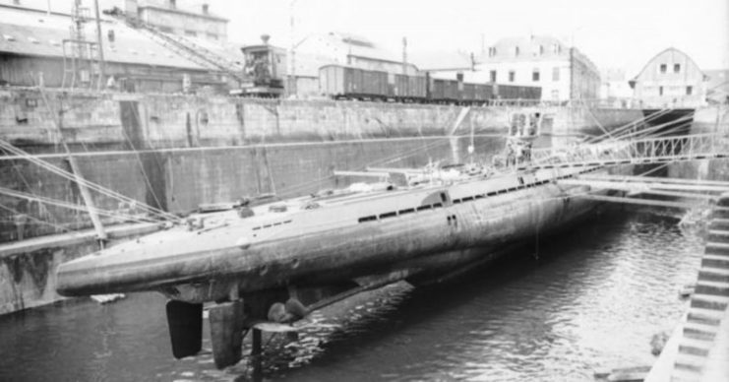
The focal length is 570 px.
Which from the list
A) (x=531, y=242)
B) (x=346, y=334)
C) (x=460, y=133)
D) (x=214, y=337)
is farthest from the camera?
(x=460, y=133)

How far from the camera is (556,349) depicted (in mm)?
18594

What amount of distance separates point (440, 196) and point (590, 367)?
10.3 m

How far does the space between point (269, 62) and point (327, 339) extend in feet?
95.2

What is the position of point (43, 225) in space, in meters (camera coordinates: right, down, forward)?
(-13.69, 1.49, 24.28)

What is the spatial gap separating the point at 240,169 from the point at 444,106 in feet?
88.2

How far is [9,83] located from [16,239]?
1963 centimetres

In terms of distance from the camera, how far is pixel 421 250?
905 inches

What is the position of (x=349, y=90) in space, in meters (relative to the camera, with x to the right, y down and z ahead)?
(-1.22, -8.34, 47.03)

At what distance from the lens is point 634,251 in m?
30.8

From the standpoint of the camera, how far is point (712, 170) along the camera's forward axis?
50.1 m

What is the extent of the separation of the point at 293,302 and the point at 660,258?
20153 millimetres

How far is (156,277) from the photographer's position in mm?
16703

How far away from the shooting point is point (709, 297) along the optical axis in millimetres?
11281

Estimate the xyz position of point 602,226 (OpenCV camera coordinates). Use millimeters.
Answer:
(15943, 2405, 38094)

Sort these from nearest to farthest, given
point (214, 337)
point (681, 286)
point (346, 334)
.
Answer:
point (214, 337) < point (346, 334) < point (681, 286)

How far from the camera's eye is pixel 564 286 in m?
25.0

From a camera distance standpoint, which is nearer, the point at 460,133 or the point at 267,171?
the point at 267,171

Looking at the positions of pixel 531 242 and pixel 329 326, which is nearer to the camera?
pixel 329 326

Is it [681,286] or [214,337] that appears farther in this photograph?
[681,286]

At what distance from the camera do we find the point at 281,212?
20.9 metres

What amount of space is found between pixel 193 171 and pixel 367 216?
12.7 meters

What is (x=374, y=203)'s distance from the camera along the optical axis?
74.0 feet
